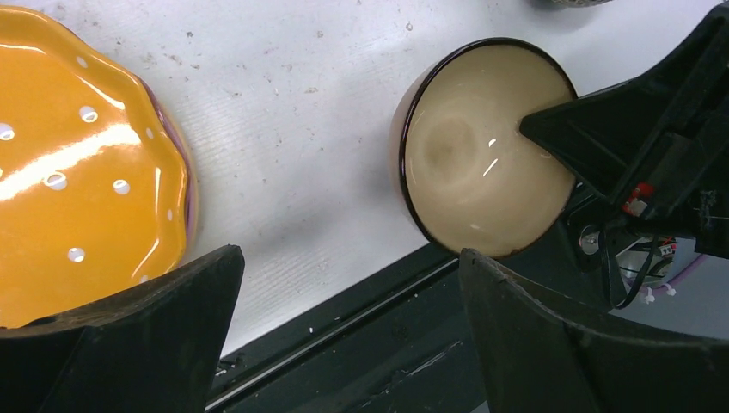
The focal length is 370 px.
The pink plate located at (x=191, y=202) closer than 100 mm to the lens?
A: No B: Yes

A

How far from the orange white-dotted scalloped plate located at (x=77, y=163) is the pink plate located at (x=191, y=202)?
A: 35 mm B: 20 mm C: 109 mm D: 62 mm

D

How much distance lies between the spot at (x=468, y=90) and the spot at (x=683, y=32), point to point?
A: 186 mm B: 356 mm

B

From the camera's point of view, is the orange white-dotted scalloped plate located at (x=77, y=163) more than 500 mm away?
A: No B: Yes

A

Of the spot at (x=603, y=170) and the spot at (x=468, y=90), which one is farther from the camera?
A: the spot at (x=603, y=170) B: the spot at (x=468, y=90)

B

Quick check: how far is the spot at (x=85, y=27) from the spot at (x=515, y=294)?
A: 541 mm B: 301 mm

B

The spot at (x=548, y=106): less than 500 mm from camera?
A: Yes B: No

A

How much distance lies between the spot at (x=603, y=170) and the spot at (x=548, y=106), point to point?
A: 105 mm B: 54 mm

B

